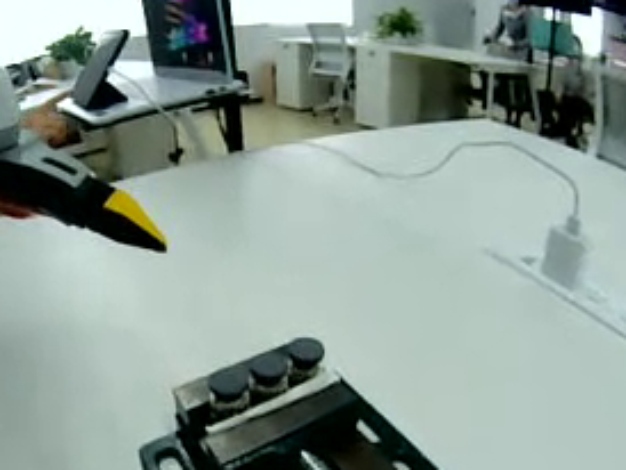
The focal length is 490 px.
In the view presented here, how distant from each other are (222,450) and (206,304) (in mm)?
197

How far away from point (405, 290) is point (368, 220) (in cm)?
14.9

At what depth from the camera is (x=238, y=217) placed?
1.791ft

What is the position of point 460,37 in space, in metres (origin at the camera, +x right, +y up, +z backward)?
(1.939, 2.569, -5.707)

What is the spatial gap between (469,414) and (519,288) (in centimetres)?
18.0

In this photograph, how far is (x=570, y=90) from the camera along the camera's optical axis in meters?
3.489

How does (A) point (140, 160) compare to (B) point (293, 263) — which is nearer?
(B) point (293, 263)

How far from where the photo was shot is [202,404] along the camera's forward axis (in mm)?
230

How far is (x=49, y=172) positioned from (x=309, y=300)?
0.757 ft

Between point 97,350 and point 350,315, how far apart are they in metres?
0.199

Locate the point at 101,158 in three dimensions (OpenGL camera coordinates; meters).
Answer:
(-1.367, 0.545, -2.975)

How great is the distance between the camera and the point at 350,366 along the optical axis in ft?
1.071

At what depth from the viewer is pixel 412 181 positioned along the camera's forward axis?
67.5cm

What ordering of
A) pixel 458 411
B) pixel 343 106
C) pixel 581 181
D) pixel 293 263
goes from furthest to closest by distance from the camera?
pixel 343 106
pixel 581 181
pixel 293 263
pixel 458 411

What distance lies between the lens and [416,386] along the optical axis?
310 mm

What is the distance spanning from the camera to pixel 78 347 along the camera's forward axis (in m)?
0.332

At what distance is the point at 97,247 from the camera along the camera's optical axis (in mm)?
485

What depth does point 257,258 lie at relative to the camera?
18.18 inches

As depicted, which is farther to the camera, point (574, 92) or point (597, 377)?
point (574, 92)

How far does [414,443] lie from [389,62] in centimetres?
352.7

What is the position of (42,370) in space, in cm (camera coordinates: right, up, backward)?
(-19.8, -9.6, -30.6)

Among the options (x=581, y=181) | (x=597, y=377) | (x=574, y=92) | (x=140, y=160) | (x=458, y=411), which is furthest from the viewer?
(x=574, y=92)

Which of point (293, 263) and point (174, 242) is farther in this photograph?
point (174, 242)
